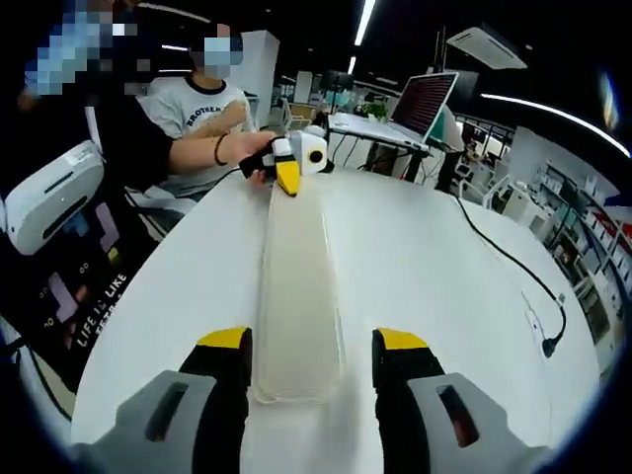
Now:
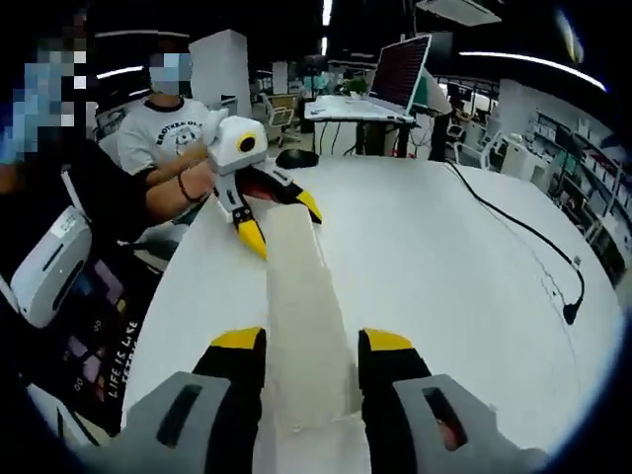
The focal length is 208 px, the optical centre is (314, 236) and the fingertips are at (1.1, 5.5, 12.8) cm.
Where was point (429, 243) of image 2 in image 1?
[429, 260]
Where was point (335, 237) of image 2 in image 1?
[340, 240]
